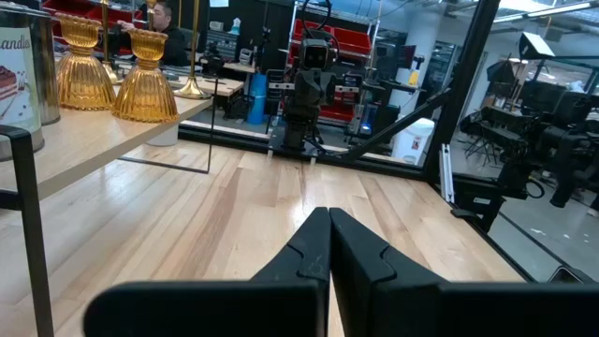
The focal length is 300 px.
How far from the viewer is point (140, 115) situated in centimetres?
31.9

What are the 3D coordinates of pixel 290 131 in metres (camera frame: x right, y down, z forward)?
(-0.028, -0.099, 0.748)

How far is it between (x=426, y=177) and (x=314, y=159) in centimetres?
30.0

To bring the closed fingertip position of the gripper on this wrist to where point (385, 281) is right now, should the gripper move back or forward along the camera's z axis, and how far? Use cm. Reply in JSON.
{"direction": "back", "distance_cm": 5.2}

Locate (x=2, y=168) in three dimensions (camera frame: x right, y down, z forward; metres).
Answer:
(-0.180, -0.002, 0.180)

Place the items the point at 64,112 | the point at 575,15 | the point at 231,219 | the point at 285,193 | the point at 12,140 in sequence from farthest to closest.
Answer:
the point at 575,15
the point at 285,193
the point at 231,219
the point at 64,112
the point at 12,140

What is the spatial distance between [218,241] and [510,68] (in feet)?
12.599

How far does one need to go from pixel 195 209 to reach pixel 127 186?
0.124 m

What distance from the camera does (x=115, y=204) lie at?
426 mm

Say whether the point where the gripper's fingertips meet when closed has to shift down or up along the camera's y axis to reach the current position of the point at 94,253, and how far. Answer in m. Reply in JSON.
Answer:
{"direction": "down", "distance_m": 0.071}

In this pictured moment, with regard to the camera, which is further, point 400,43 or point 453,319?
point 400,43

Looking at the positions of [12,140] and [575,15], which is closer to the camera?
[12,140]

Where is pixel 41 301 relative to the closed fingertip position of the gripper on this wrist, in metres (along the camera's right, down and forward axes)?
(-0.173, 0.062, 0.078)

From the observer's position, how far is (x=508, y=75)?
3194mm

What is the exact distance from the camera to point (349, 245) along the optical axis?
2.96 inches

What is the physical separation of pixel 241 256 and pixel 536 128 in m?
0.778

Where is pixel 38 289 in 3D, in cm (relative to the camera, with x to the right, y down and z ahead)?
(-16.1, 7.2, 18.3)

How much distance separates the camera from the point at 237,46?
3.264 meters

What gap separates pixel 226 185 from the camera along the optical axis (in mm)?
549

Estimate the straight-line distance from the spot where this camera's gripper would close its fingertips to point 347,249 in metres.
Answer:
0.034

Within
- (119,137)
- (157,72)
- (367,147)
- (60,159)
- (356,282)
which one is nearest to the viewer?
(356,282)

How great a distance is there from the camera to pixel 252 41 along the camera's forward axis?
3261 millimetres

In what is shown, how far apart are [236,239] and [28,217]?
0.256 meters

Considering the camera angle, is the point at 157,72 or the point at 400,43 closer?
the point at 157,72

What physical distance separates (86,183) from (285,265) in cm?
51.6

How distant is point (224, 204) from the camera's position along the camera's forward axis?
0.485 metres

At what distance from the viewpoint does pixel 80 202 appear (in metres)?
0.415
